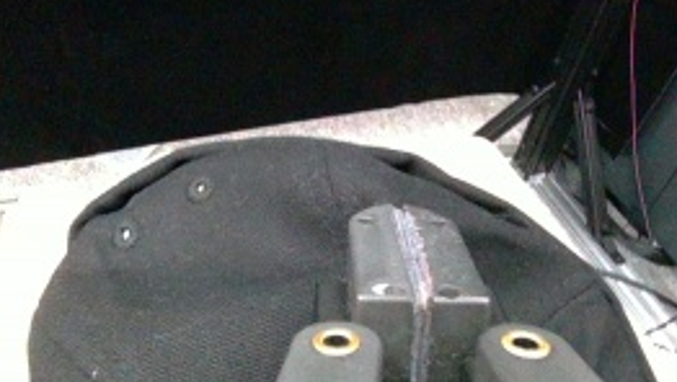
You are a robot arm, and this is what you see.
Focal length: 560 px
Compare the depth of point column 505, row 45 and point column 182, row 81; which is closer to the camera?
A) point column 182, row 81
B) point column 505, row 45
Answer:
A) point column 182, row 81
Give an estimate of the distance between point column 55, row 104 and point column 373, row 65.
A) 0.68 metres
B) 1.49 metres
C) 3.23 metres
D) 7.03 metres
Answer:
A) 0.68 metres
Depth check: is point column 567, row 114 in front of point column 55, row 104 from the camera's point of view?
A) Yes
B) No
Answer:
B) No
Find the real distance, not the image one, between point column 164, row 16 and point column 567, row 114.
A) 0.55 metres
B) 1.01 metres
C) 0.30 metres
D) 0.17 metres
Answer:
B) 1.01 metres
